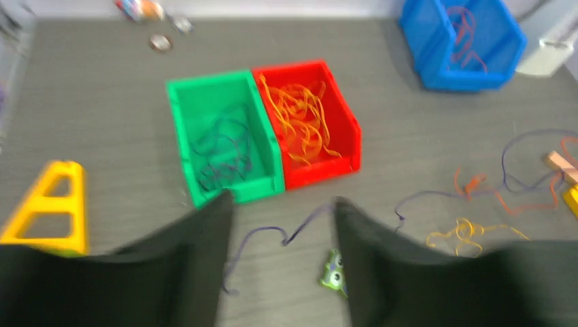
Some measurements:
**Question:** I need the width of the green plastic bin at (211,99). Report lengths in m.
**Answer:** 0.12 meters

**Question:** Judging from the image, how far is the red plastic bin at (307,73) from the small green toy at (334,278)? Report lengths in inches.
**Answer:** 12 inches

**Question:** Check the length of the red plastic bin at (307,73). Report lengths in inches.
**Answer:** 7 inches

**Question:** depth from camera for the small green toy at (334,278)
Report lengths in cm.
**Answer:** 38 centimeters

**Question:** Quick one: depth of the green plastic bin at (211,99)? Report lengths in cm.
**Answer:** 45 centimeters

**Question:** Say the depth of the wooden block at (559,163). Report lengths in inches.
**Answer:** 21 inches

